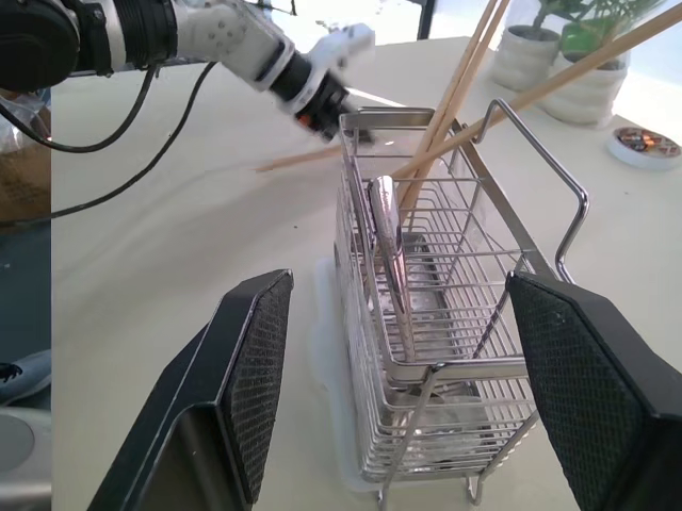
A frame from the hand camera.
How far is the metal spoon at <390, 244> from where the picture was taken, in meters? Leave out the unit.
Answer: 0.196
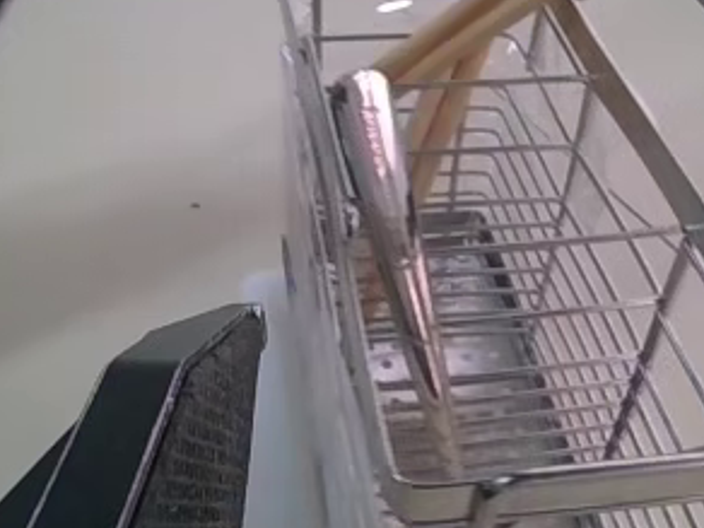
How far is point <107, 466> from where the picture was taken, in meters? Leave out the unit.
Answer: 0.067
